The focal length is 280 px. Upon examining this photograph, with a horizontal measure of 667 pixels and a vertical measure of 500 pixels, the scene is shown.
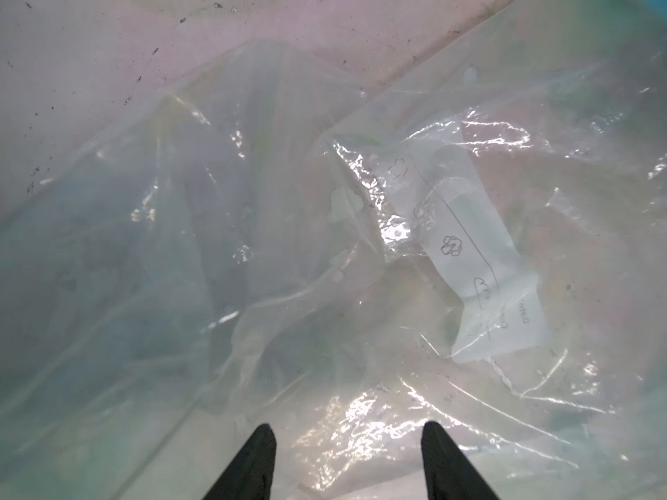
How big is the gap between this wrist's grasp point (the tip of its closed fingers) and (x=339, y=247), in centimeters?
8.3

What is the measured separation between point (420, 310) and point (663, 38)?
0.199 meters

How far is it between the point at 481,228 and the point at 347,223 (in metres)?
0.074

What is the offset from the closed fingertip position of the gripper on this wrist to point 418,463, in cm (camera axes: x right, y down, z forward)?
(4.1, 5.3, 5.2)

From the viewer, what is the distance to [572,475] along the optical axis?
0.140 m

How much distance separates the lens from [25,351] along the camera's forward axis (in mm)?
151

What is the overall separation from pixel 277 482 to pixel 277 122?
18.1cm

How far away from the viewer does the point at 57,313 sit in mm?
153

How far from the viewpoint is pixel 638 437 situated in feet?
0.460

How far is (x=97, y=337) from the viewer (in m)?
0.151

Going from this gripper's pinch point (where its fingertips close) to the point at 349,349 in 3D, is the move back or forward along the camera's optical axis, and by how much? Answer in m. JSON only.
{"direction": "forward", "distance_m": 0.057}

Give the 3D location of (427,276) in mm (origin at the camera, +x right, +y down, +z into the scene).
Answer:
(52, 14, 149)

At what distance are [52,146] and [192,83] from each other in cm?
8.0

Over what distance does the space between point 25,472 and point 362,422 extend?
0.583ft

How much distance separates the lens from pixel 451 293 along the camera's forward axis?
14.9 centimetres

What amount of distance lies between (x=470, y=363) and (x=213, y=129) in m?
0.183

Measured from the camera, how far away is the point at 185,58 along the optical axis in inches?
6.40

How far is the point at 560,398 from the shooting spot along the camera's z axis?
0.143 m

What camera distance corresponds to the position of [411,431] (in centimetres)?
14.5

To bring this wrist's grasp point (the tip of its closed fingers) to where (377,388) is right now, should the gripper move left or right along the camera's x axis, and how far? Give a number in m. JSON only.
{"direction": "right", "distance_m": 0.019}

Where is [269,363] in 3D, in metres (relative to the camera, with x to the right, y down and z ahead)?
(-0.034, 0.058, 0.149)

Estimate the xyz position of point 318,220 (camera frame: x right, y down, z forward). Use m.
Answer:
(-0.008, -0.014, 0.153)
